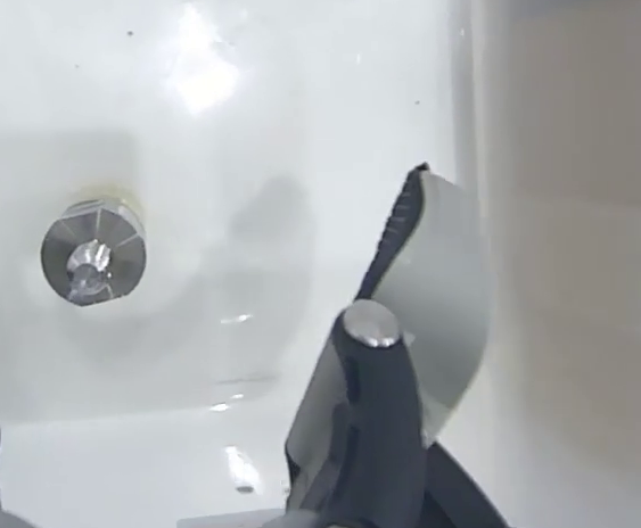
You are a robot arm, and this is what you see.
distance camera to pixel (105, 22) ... 14.6 centimeters
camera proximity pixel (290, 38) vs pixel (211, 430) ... pixel (290, 38)
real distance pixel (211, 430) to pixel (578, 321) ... 11.5 centimeters
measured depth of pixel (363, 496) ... 7.3 centimeters
